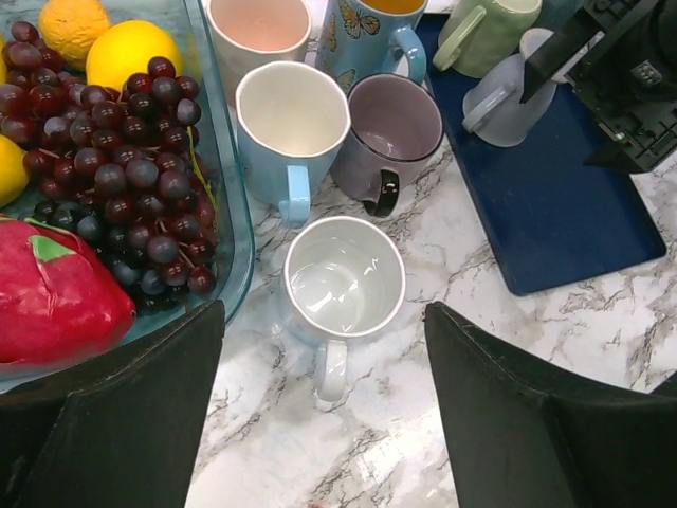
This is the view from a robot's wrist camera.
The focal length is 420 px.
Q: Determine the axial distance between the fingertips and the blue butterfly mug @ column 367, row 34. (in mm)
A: 302 mm
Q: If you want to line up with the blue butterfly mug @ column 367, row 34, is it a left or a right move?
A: right
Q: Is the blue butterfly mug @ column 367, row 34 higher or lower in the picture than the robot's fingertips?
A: higher
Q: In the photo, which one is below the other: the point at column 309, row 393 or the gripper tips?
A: the point at column 309, row 393
